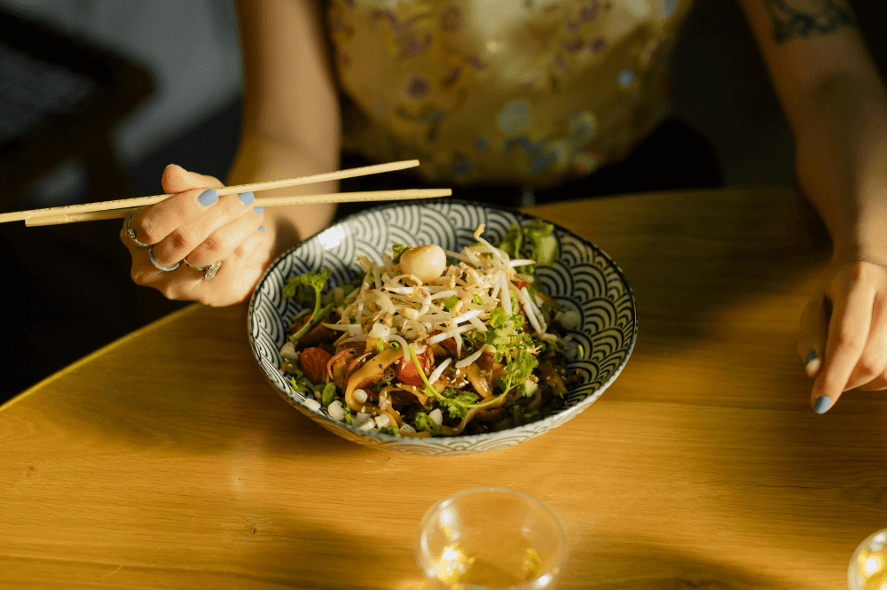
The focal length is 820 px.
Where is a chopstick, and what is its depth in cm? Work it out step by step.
Position in the image: (259, 202)
Opposite edges: (25, 220), (451, 191)
Size in the image = sqrt((451 - 25)^2 + (220 - 191)^2) = 427 px
Real size ≈ 21.0 cm
Depth = focal length * real size / size in the image = 820 * 21.0 / 427 = 40.3 cm
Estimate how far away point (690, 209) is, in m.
0.522
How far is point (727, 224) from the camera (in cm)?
50.9
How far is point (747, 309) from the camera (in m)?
0.445
